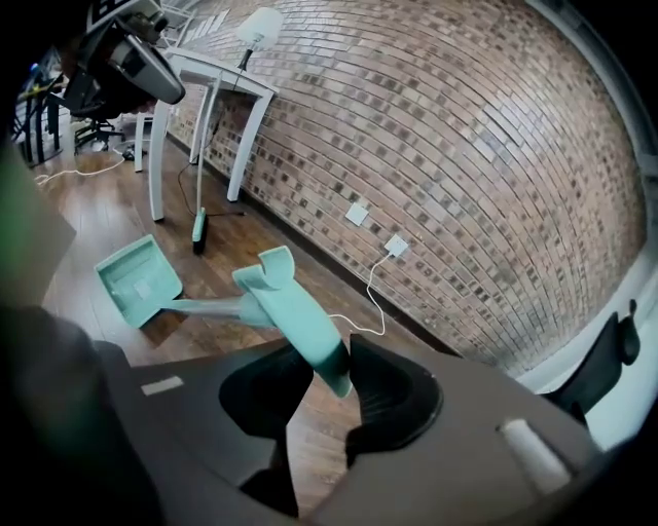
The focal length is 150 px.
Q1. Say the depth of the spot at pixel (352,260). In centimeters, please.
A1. Somewhere near 88.2 cm.

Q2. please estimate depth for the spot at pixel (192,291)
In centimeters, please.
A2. Estimated at 46.7 cm.

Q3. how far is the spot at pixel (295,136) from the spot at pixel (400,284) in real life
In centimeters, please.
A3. About 99.7 cm.

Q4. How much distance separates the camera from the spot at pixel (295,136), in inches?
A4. It's about 27.1 in away.

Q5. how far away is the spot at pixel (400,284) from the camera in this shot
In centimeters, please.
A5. Estimated at 82.9 cm.

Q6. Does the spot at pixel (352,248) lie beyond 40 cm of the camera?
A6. yes

